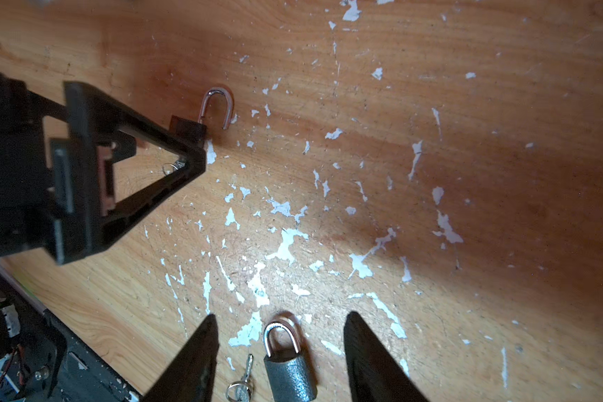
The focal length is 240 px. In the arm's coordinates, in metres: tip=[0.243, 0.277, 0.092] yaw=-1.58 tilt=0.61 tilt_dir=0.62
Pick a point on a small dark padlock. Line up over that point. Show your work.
Small dark padlock: pixel (287, 362)
Going straight down, the gripper lands at: (322, 267)
Error right in the image: about -0.021 m
Error up in the image: about -0.060 m
Image right, in the arm's axes = (cos(yaw), sin(yaw)) = (cos(-1.58), sin(-1.58)) = (-0.009, -1.000)
Image up, in the arm's axes = (-sin(yaw), cos(yaw)) = (1.000, -0.009)
Move = error right * image right + error up * image up = -0.021 * (-0.009, -1.000) + (-0.060) * (1.000, -0.009) = (-0.060, 0.022) m
New position = tip + move = (0.243, 0.277) + (-0.060, 0.022) = (0.183, 0.299) m
Length of the move = sqrt((-0.060)^2 + 0.022^2) = 0.064 m
Lined up to begin with (within 0.02 m)? 0.064 >= 0.02, so no
